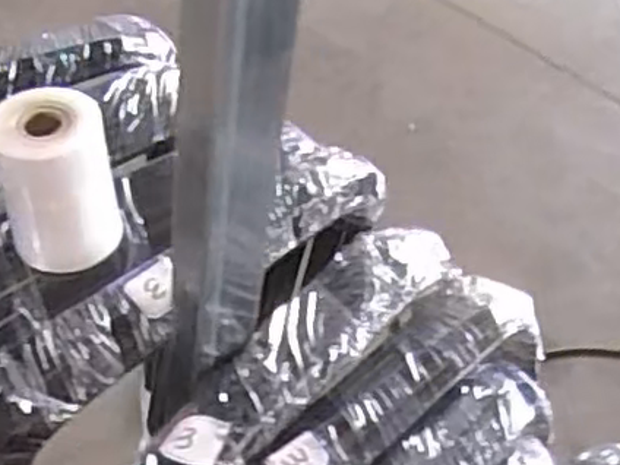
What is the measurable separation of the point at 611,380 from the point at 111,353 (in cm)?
118.6

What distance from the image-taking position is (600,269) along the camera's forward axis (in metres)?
1.709

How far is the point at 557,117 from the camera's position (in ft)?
6.450

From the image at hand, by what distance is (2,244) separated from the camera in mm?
648

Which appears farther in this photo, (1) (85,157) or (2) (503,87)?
(2) (503,87)

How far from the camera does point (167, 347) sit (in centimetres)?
60.3

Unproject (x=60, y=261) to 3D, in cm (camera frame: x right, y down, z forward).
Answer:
(-16.1, 1.8, 61.0)

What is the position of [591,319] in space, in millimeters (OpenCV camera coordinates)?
(498, 153, 1641)

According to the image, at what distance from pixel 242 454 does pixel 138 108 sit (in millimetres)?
305

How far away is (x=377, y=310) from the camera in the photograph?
63.3 centimetres

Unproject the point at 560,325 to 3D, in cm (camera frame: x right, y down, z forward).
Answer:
(43.8, 16.1, 162.2)

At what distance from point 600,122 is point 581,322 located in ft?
1.778

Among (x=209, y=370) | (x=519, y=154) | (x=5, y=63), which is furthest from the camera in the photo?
(x=519, y=154)

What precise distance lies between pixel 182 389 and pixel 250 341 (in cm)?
5.3

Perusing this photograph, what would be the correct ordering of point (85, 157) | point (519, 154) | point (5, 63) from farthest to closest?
point (519, 154)
point (5, 63)
point (85, 157)

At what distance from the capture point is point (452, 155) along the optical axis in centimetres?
187.6

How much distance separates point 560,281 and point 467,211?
0.224m

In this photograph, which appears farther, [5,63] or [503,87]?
[503,87]

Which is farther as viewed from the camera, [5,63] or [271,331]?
[5,63]

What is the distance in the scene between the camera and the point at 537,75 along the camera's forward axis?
6.746 feet

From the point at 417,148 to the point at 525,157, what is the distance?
0.219 m

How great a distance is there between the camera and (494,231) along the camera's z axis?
1754mm

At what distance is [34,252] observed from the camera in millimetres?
614
